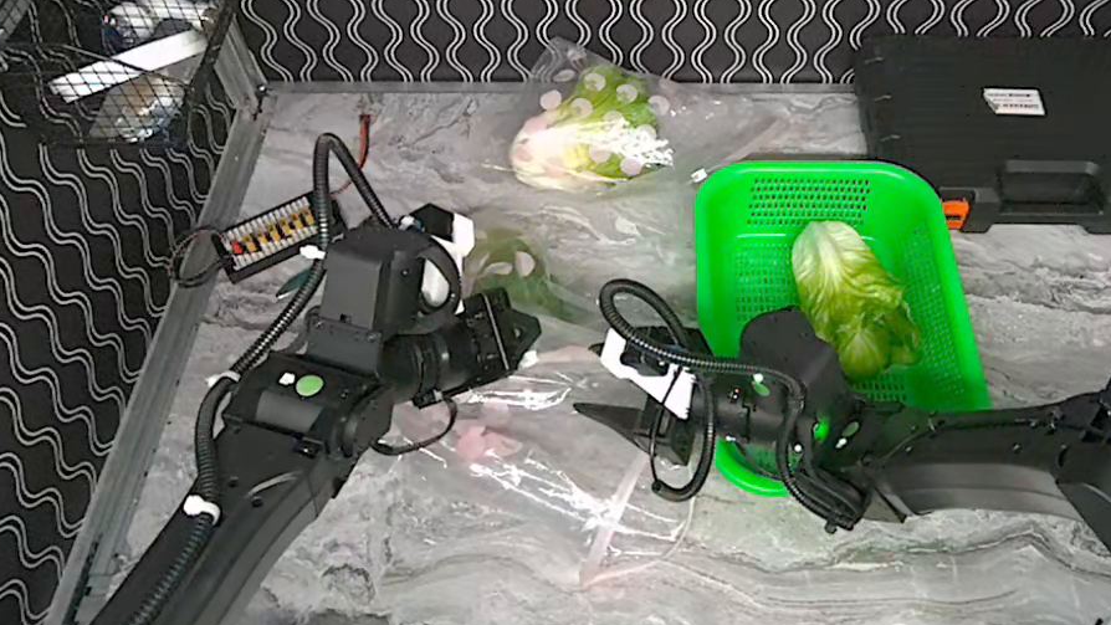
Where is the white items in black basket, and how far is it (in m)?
(153, 40), 0.765 m
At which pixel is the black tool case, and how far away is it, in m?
(1013, 133), 1.104 m
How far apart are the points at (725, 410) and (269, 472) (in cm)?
35.3
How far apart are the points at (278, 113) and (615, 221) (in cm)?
48.2
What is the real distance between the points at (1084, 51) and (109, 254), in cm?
116.8
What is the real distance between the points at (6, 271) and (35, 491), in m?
0.211
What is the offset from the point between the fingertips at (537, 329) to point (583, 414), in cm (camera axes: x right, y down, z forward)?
4.0, 7.1, -0.5
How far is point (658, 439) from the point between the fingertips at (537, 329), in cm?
14.2
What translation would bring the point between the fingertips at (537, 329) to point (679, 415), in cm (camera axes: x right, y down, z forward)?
11.9, 5.9, -6.1
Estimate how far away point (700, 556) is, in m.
0.857
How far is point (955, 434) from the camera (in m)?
0.603
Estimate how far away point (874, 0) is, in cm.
117.4
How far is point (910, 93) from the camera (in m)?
1.136
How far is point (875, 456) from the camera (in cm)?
64.7
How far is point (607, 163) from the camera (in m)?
1.089
